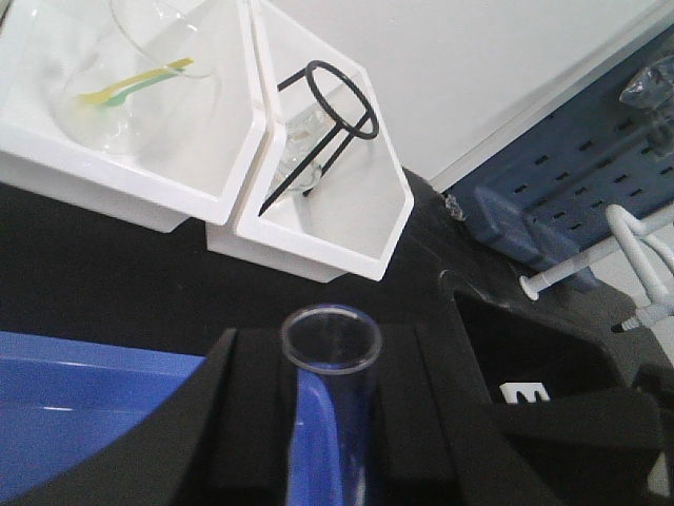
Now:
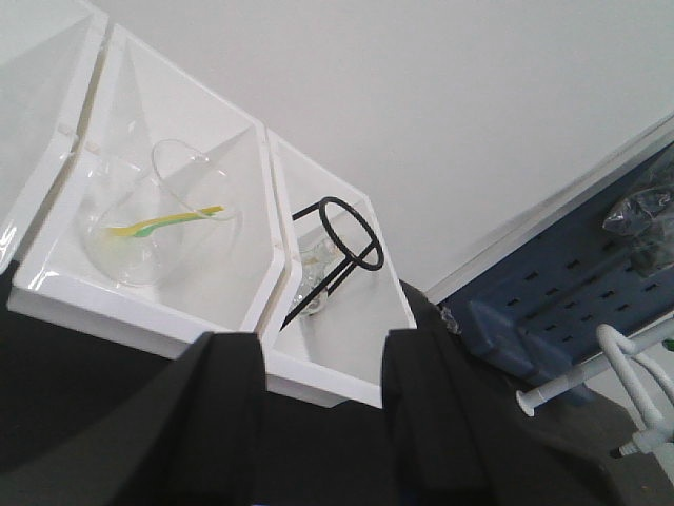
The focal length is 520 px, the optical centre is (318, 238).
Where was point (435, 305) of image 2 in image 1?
[440, 193]
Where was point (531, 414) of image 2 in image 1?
[534, 298]
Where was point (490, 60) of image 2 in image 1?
out of view
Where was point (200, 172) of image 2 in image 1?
[177, 38]
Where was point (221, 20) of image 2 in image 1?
out of view
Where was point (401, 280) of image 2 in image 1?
[405, 168]
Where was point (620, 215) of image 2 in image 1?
[640, 85]
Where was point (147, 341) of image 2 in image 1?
[128, 210]
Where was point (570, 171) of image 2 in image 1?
[588, 40]
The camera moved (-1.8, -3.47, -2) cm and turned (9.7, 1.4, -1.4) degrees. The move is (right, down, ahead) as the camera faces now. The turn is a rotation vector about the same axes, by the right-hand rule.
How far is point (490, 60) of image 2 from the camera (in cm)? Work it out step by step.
Same point in image 1: out of view, so can't triangulate
Depth by eye ≈ 57.5 cm
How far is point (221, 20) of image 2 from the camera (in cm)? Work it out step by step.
Same point in image 1: out of view, so can't triangulate
Depth by eye ≈ 49.2 cm
